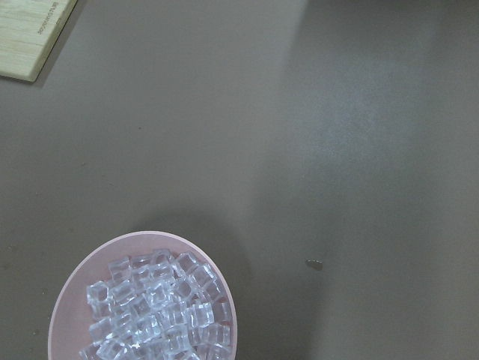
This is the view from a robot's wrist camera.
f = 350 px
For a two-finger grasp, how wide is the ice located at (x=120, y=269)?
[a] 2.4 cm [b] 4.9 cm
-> a
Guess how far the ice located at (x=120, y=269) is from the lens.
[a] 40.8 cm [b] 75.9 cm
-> a
